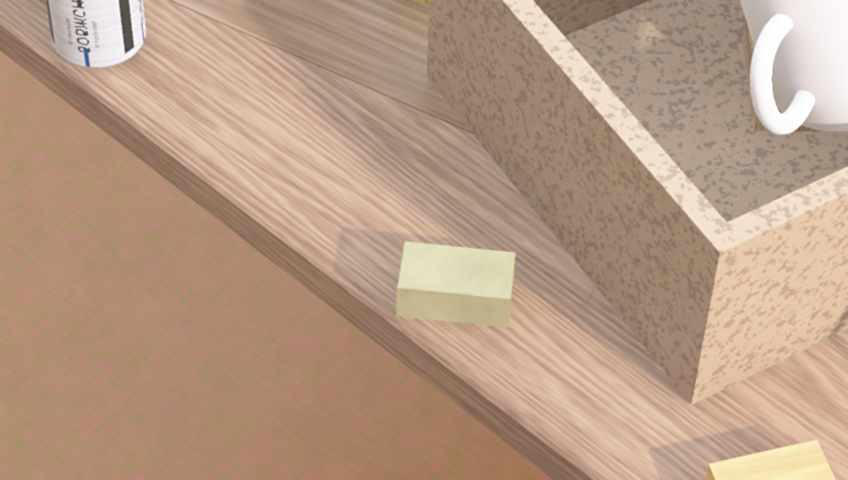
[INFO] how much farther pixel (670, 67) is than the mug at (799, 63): 0.6 ft
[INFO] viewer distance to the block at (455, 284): 3.8 ft
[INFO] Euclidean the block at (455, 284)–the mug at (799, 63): 0.7 ft
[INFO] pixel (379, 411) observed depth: 6.1 ft
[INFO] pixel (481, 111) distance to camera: 4.0 ft
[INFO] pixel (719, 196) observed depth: 4.0 ft
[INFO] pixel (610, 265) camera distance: 3.8 ft
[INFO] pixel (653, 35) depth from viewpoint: 4.2 ft
